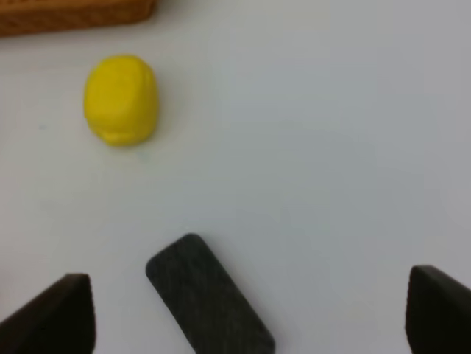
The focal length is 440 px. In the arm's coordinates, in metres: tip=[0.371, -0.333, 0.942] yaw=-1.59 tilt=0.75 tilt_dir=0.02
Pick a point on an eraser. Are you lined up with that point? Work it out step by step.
Eraser: pixel (210, 297)
Going straight down, the gripper lands at: (250, 326)
Error right in the image ≈ -0.028 m
Error up in the image ≈ 0.019 m
Image right, in the arm's axes = (cos(yaw), sin(yaw)) = (cos(-1.59), sin(-1.59)) = (-0.019, -1.000)
Image up, in the arm's axes = (-sin(yaw), cos(yaw)) = (1.000, -0.019)
Move = error right × image right + error up × image up = -0.028 × (-0.019, -1.000) + 0.019 × (1.000, -0.019) = (0.020, 0.028) m
Target = tip + move = (0.371, -0.333) + (0.020, 0.028) = (0.391, -0.305) m
Distance to move = √(0.020² + 0.028²) = 0.034 m
Lined up (within 0.02 m)? 0.034 ≥ 0.02, so no
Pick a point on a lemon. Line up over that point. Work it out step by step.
Lemon: pixel (121, 98)
Going straight down, the gripper lands at: (250, 326)
Error right in the image ≈ -0.098 m
Error up in the image ≈ 0.169 m
Image right, in the arm's axes = (cos(yaw), sin(yaw)) = (cos(-1.59), sin(-1.59)) = (-0.019, -1.000)
Image up, in the arm's axes = (-sin(yaw), cos(yaw)) = (1.000, -0.019)
Move = error right × image right + error up × image up = -0.098 × (-0.019, -1.000) + 0.169 × (1.000, -0.019) = (0.171, 0.095) m
Target = tip + move = (0.371, -0.333) + (0.171, 0.095) = (0.542, -0.238) m
Distance to move = √(0.171² + 0.095²) = 0.196 m
Lined up already (within 0.02 m)? 0.196 ≥ 0.02, so no
